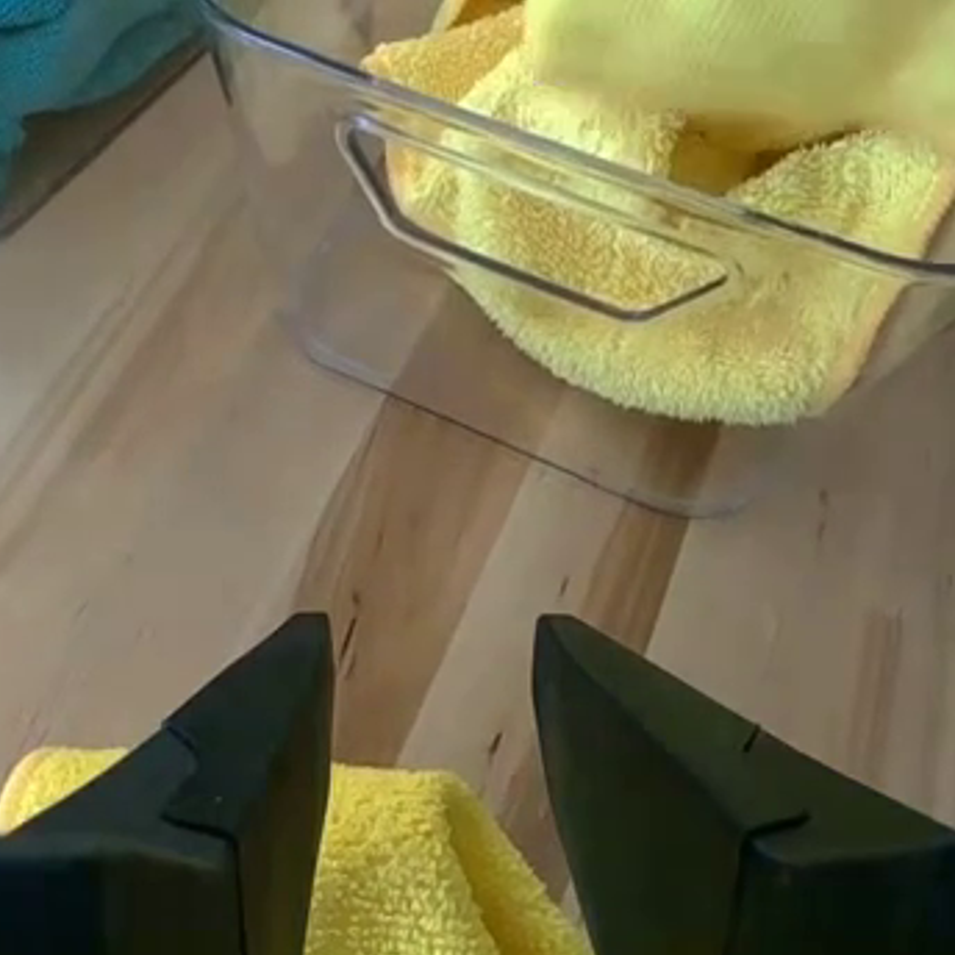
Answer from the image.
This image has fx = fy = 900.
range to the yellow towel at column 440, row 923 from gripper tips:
2 in
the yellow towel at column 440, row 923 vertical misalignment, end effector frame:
down 2 in
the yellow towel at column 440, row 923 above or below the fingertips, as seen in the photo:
below
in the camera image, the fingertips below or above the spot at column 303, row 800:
above
